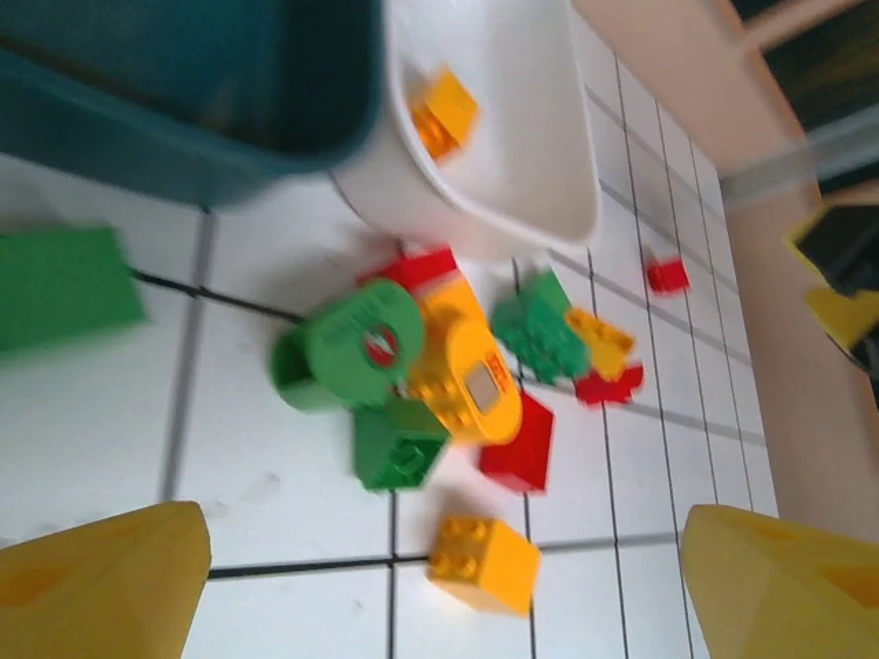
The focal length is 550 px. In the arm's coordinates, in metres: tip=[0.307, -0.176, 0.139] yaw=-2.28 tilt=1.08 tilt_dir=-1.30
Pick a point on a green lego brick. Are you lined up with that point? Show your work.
Green lego brick: at (69, 287)
Going straight down, the gripper lands at: (162, 530)
Error right in the picture: about -0.047 m
Error up in the picture: about 0.062 m
Picture right, in the arm's axes = (cos(yaw), sin(yaw)) = (cos(-2.28), sin(-2.28)) = (-0.651, -0.759)
Picture up, in the arm's axes = (-sin(yaw), cos(yaw)) = (0.759, -0.651)
Move = error right * picture right + error up * picture up = -0.047 * (-0.651, -0.759) + 0.062 * (0.759, -0.651) = (0.078, -0.005) m
Goal = tip + move = (0.307, -0.176) + (0.078, -0.005) = (0.385, -0.181) m
Distance to move = sqrt(0.078^2 + (-0.005)^2) = 0.078 m
Lined up (within 0.02 m)? 0.078 >= 0.02, so no
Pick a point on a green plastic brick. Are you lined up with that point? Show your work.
Green plastic brick: at (536, 332)
Going straight down, the gripper lands at: (162, 530)
Error right in the picture: about 0.178 m
Error up in the picture: about 0.108 m
Picture right, in the arm's axes = (cos(yaw), sin(yaw)) = (cos(-2.28), sin(-2.28)) = (-0.651, -0.759)
Picture up, in the arm's axes = (-sin(yaw), cos(yaw)) = (0.759, -0.651)
Move = error right * picture right + error up * picture up = 0.178 * (-0.651, -0.759) + 0.108 * (0.759, -0.651) = (-0.034, -0.205) m
Goal = tip + move = (0.307, -0.176) + (-0.034, -0.205) = (0.273, -0.381) m
Distance to move = sqrt((-0.034)^2 + (-0.205)^2) = 0.208 m
Lined up (within 0.02 m)? 0.208 >= 0.02, so no
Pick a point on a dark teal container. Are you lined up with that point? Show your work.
Dark teal container: at (194, 102)
Going straight down, the gripper lands at: (162, 530)
Error right in the picture: about -0.018 m (as if seen from straight overhead; perspective puts the point's pixel right of the landing spot)
Error up in the picture: about 0.164 m
Picture right, in the arm's axes = (cos(yaw), sin(yaw)) = (cos(-2.28), sin(-2.28)) = (-0.651, -0.759)
Picture up, in the arm's axes = (-sin(yaw), cos(yaw)) = (0.759, -0.651)
Move = error right * picture right + error up * picture up = -0.018 * (-0.651, -0.759) + 0.164 * (0.759, -0.651) = (0.136, -0.093) m
Goal = tip + move = (0.307, -0.176) + (0.136, -0.093) = (0.443, -0.269) m
Distance to move = sqrt(0.136^2 + (-0.093)^2) = 0.165 m
Lined up (within 0.02 m)? 0.165 >= 0.02, so no
